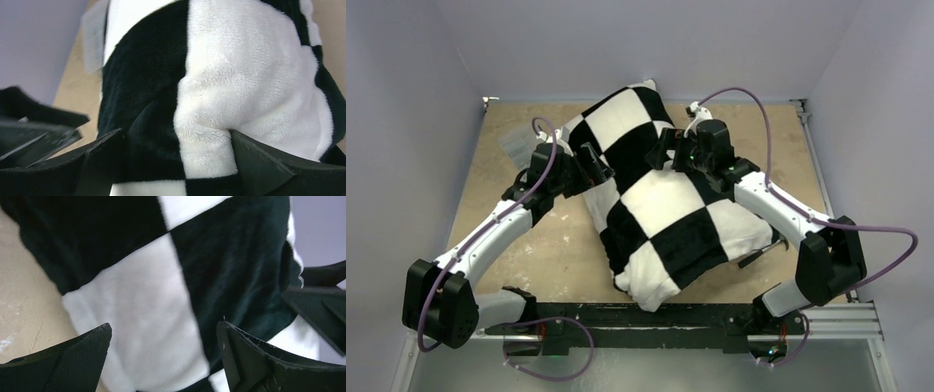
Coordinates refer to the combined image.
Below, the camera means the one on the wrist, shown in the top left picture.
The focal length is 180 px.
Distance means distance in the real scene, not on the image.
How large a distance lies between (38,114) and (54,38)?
0.435m

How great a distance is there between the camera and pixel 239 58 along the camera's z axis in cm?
12.5

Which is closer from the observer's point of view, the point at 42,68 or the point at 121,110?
the point at 121,110

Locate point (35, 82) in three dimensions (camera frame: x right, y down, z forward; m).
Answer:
(-0.465, -0.062, 0.579)

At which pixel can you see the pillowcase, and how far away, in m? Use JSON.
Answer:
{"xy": [204, 134], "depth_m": 0.118}

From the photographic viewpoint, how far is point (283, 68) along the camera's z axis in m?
0.136

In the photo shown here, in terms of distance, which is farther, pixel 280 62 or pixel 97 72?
pixel 97 72

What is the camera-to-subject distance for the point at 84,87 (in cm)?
54.3

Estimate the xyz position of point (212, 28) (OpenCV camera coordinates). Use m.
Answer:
(0.027, -0.053, 0.130)

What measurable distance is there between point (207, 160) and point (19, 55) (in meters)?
0.668

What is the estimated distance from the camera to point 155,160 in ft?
0.402

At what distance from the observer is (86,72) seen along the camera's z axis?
55.0 centimetres

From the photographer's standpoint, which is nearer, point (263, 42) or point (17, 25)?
point (263, 42)

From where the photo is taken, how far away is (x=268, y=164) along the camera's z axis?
77 mm

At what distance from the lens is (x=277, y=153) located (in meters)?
0.084

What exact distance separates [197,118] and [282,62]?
81 mm

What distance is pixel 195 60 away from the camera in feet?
0.421

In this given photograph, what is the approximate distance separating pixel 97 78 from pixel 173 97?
458 millimetres
